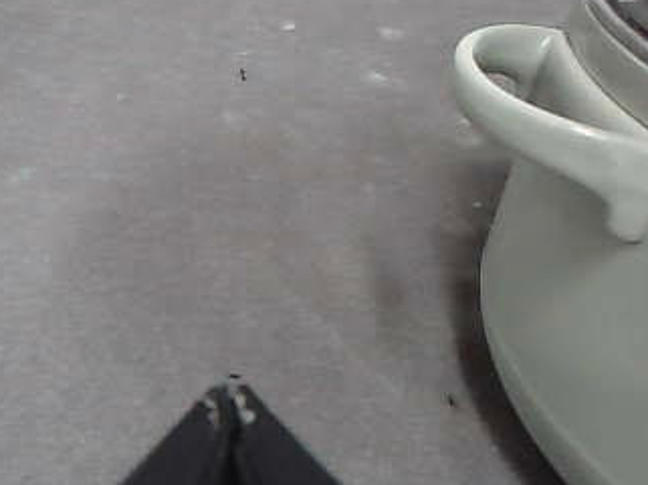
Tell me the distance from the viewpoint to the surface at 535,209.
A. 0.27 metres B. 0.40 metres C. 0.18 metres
A. 0.27 metres
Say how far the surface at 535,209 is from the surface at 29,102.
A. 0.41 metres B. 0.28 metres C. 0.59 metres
B. 0.28 metres
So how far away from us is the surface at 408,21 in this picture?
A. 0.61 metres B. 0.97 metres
A. 0.61 metres
